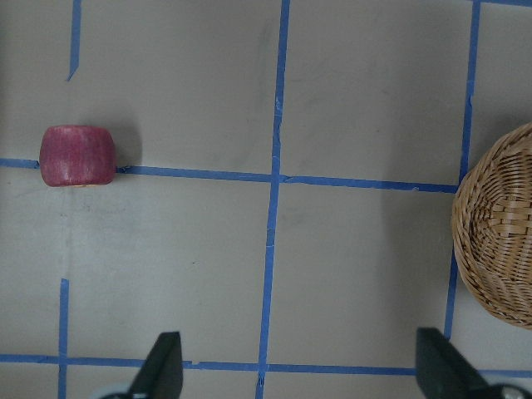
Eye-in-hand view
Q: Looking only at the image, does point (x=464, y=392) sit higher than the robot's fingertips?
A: No.
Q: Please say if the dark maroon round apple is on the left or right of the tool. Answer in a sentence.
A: Relative to the end effector, the dark maroon round apple falls on the left.
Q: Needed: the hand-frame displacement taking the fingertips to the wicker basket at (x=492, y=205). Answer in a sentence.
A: Seen from the gripper's frame, the fingertips reach the wicker basket by moving 0.265m right, 0.015m up and 0.321m forward.
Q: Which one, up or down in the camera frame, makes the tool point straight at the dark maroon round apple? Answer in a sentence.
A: Per the wrist feed, pointing the jaws at the dark maroon round apple needs a move up.
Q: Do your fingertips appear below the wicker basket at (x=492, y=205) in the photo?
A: Yes.
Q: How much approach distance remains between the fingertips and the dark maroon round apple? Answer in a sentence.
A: Looking down the gripper's axis, the fingertips are behind the dark maroon round apple by 0.249m.
